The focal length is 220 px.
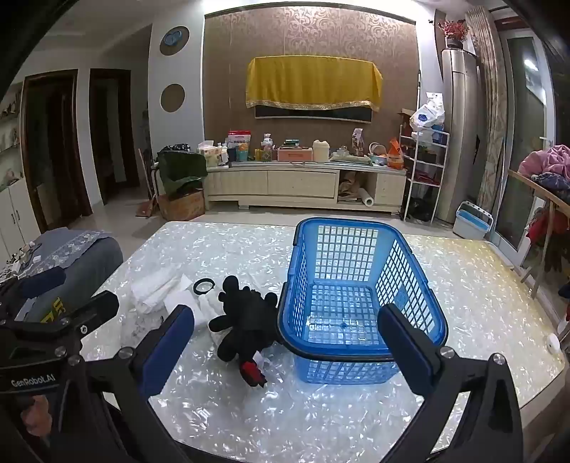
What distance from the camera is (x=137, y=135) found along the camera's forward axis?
8.282 feet

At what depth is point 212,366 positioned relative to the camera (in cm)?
27.0

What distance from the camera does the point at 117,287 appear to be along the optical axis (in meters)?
0.394

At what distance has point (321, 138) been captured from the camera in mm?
1751

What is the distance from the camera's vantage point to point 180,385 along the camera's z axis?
235 millimetres

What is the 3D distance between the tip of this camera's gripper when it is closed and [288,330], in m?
0.070

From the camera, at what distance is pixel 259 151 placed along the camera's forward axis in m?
1.568

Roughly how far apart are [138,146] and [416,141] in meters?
3.637

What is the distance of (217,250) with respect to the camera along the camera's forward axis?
0.532 meters

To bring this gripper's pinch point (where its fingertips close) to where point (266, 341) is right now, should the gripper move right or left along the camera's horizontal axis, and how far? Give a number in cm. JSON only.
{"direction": "left", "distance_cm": 2.6}

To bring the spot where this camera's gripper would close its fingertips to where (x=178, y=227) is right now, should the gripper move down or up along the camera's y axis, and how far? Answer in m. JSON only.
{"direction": "up", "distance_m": 0.084}

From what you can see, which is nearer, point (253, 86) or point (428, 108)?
point (428, 108)

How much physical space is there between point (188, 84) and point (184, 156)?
0.939m

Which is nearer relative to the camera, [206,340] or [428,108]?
[206,340]

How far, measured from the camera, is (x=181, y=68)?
144.8cm

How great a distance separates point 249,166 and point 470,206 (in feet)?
6.402

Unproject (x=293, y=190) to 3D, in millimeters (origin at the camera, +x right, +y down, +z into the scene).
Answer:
(52, -413, 1708)

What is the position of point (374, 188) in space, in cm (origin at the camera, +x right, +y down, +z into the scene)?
(72.6, -44.7, 167.1)

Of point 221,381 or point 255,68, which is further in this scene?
point 255,68

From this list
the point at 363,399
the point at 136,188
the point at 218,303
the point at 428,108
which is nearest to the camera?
the point at 363,399

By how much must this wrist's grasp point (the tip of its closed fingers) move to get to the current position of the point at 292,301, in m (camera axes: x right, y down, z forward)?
(0.005, 0.028, 0.104)

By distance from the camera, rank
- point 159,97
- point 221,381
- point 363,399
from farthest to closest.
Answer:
point 159,97 > point 221,381 > point 363,399

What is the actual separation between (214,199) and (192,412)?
177.3 cm

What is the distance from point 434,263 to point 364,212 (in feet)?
4.477

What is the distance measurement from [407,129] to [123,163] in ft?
13.102

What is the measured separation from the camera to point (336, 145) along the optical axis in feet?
5.810

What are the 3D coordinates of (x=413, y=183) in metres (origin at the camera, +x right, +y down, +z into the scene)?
(1.082, -0.505, 1.584)
